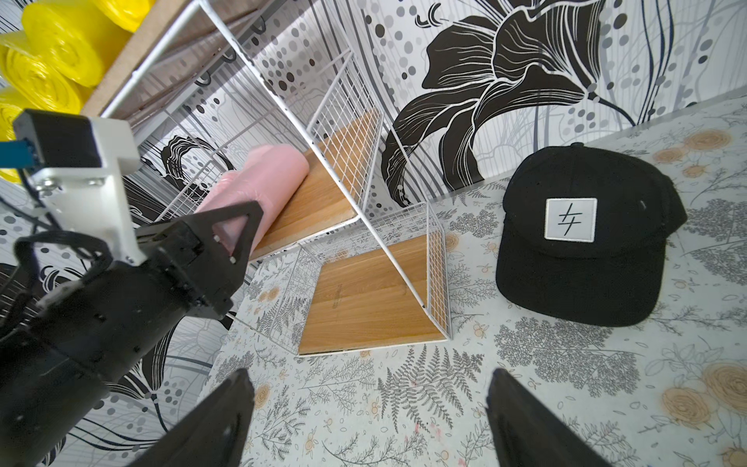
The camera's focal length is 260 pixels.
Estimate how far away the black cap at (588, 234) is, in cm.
29.9
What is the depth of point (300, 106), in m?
0.505
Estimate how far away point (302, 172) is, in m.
0.337
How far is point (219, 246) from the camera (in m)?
0.207
